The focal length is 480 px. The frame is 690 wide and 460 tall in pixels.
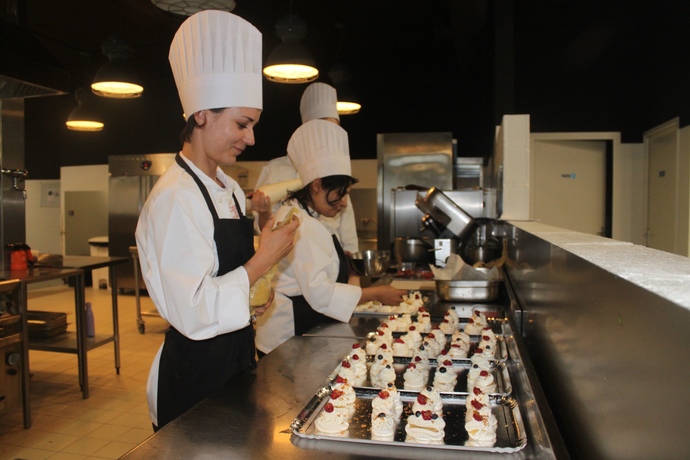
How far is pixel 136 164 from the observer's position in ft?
24.9

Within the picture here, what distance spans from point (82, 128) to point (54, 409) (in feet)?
13.7

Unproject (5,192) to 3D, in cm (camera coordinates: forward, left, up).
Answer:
(383, 270, 30)

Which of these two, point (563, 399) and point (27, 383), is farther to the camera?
point (27, 383)

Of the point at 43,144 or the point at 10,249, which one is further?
the point at 43,144

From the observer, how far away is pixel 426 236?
5.01m

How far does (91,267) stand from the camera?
12.0 feet

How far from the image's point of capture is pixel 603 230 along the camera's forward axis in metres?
6.02

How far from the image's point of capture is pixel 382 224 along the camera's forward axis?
16.4 feet

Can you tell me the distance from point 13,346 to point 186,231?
244 centimetres

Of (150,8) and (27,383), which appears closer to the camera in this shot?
(27,383)

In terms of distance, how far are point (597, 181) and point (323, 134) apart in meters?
4.85

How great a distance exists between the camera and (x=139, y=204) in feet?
24.8

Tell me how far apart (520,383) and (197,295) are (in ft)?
2.90

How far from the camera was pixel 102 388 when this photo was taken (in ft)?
12.4

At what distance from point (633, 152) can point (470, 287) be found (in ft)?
15.3

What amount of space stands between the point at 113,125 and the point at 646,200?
332 inches

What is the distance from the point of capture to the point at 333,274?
7.55 feet

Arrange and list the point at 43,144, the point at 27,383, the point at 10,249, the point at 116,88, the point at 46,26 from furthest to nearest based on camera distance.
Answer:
the point at 43,144 > the point at 46,26 > the point at 116,88 > the point at 10,249 > the point at 27,383

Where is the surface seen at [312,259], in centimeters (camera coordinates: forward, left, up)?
(211, 14, -13)

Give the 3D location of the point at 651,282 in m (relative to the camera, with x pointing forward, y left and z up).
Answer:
(0.59, -0.38, -0.06)

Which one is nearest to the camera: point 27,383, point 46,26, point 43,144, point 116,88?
point 27,383

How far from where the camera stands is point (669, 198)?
513 centimetres
